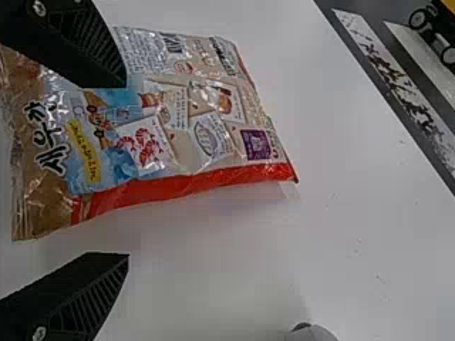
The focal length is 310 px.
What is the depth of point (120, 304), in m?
0.196
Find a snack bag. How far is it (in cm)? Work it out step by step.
Pixel: (165, 138)
Opposite edges: (12, 140), (260, 106)
Apparent size = √((260 − 12)² + (140 − 106)²) = 250 px
True size ≈ 18.4 cm
Depth = focal length × true size / apparent size = 310 × 18.4 / 250 = 22.8 cm
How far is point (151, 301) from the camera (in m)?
0.203
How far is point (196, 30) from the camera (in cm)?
38.4
